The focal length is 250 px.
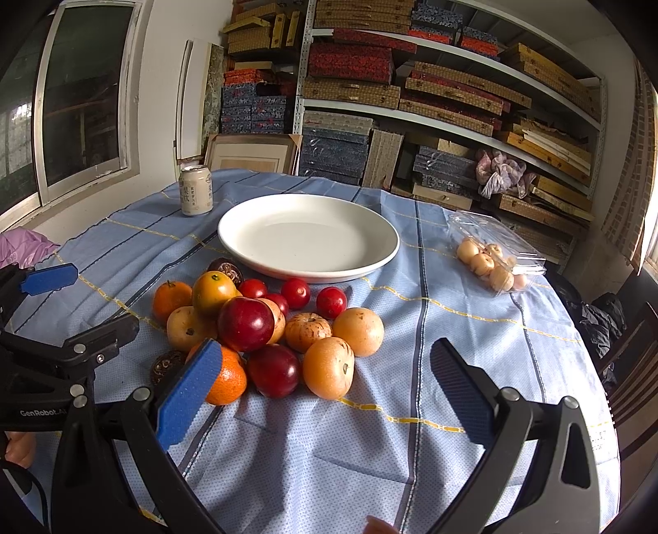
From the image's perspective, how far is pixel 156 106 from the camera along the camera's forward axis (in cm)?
97.3

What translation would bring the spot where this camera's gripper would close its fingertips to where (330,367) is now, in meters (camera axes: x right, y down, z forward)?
(0.002, 0.030, 0.035)

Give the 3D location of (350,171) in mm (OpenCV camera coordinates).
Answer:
(149, -575, 1384)

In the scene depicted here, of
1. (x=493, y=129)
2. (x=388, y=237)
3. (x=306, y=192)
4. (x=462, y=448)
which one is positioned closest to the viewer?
(x=462, y=448)

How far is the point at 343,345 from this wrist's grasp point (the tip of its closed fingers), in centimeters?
5.3

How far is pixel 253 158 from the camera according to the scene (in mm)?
1385

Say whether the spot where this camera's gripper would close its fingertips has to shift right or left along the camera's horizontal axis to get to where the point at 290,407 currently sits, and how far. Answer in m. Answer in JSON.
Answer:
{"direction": "left", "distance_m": 0.027}

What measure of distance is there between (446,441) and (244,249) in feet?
1.048

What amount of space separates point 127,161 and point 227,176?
97.2 cm

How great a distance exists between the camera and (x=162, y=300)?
7.74 inches

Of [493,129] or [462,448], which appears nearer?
[462,448]

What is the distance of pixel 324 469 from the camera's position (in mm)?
129

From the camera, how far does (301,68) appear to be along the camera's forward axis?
109.7cm

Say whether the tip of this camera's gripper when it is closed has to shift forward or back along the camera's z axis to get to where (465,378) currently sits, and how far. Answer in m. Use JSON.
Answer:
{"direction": "back", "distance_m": 0.053}

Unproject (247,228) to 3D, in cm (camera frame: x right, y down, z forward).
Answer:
(-11.9, -6.4, 37.5)

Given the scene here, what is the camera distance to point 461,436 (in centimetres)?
14.9

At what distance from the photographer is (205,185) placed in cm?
41.3

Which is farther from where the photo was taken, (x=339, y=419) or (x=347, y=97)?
(x=347, y=97)

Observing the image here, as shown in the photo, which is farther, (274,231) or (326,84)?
(326,84)

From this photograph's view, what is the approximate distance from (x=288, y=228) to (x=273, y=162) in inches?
44.99

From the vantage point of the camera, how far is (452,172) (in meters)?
1.185

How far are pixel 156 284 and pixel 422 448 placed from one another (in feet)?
1.044

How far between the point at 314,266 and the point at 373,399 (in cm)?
18.5

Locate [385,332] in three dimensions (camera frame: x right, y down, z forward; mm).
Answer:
(60, 63, 241)

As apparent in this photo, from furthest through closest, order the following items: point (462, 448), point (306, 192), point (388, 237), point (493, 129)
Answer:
point (493, 129)
point (306, 192)
point (388, 237)
point (462, 448)

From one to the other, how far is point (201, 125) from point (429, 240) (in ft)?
5.394

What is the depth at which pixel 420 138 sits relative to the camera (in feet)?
4.021
